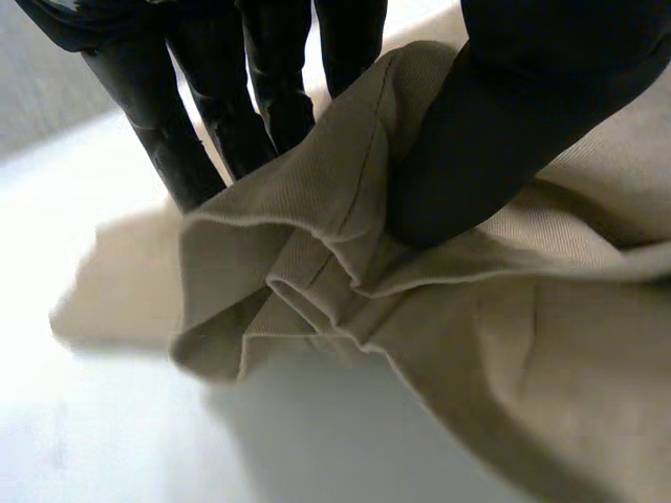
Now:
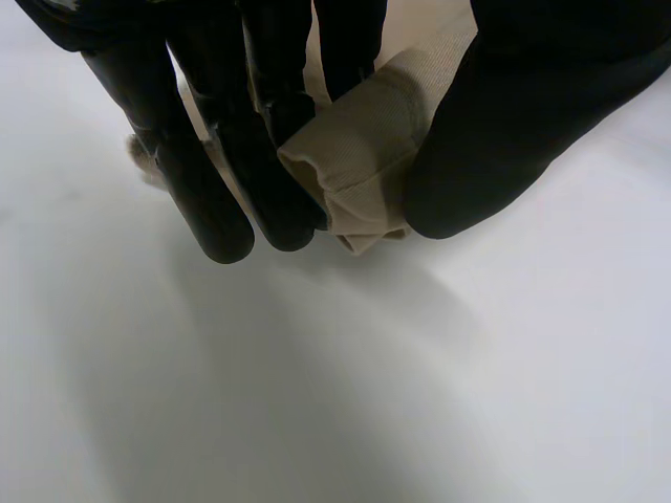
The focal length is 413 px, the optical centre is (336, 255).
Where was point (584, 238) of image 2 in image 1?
out of view
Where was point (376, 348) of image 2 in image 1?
out of view
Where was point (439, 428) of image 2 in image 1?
out of view
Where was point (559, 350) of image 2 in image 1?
out of view
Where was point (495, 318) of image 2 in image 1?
out of view
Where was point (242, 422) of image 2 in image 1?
out of view
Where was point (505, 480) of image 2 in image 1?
out of view
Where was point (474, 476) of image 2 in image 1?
out of view
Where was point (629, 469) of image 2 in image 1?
out of view
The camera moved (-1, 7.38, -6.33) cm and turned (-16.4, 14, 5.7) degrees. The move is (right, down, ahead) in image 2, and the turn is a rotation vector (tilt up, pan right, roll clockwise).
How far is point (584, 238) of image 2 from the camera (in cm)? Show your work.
In image 1: out of view, so can't triangulate
Estimated depth ~ 33.4 cm
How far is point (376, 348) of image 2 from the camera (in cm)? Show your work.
In image 1: out of view, so can't triangulate
Estimated depth ~ 30.1 cm
